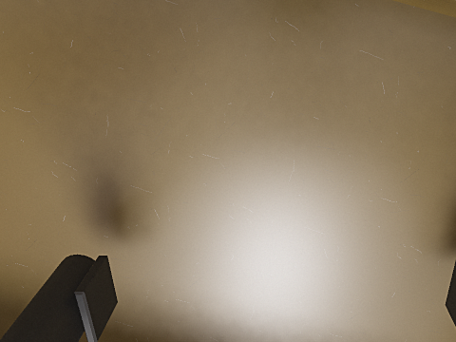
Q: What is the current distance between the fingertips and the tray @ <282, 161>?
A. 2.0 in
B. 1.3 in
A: B
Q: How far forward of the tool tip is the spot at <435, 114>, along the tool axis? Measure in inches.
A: 0.6 in
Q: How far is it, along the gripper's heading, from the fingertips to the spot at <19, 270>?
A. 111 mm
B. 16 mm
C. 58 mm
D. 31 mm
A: B
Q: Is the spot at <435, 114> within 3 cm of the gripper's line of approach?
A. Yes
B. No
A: B
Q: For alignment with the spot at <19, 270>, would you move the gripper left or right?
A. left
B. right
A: A
